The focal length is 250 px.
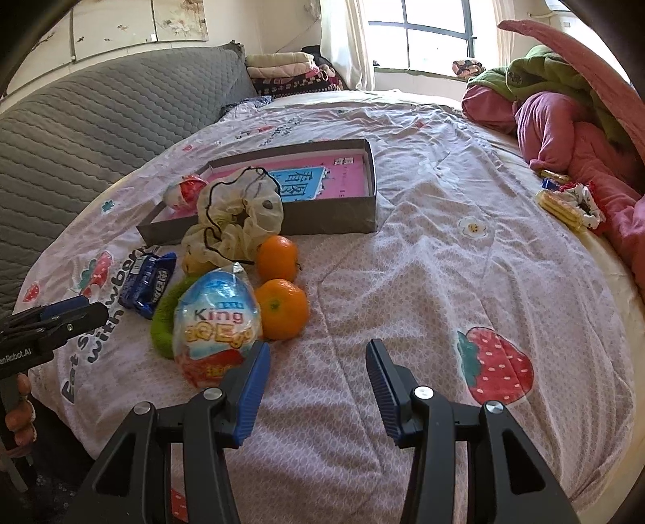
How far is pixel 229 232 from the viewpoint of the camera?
0.628ft

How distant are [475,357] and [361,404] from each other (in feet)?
0.265

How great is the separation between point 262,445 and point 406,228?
22.2 cm

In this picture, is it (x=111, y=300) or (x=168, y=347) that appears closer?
(x=168, y=347)

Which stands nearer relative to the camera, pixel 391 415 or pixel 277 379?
pixel 391 415

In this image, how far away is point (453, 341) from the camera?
0.436ft

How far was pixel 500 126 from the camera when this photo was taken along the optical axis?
544 mm

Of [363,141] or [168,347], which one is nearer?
[168,347]

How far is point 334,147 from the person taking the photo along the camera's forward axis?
0.379 metres

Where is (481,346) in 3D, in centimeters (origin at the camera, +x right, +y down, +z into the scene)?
(10.9, 4.4, 13.8)

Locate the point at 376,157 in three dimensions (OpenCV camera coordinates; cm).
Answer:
(9.6, -21.3, 37.9)

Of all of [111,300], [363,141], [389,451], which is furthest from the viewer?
[363,141]

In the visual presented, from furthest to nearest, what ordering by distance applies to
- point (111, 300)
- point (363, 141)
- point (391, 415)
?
point (363, 141) → point (111, 300) → point (391, 415)

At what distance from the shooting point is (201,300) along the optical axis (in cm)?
12.2

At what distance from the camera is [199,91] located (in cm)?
92.4

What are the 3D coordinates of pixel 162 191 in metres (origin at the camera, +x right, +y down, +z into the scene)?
(-0.312, -0.179, 0.393)

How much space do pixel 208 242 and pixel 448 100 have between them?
1667mm

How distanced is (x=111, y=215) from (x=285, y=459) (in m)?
0.583

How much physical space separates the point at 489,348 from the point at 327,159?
1.190ft

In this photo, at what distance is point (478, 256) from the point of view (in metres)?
0.195

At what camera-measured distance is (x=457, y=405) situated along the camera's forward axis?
0.069m

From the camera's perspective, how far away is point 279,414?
12.5cm

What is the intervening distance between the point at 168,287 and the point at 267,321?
13.3 centimetres
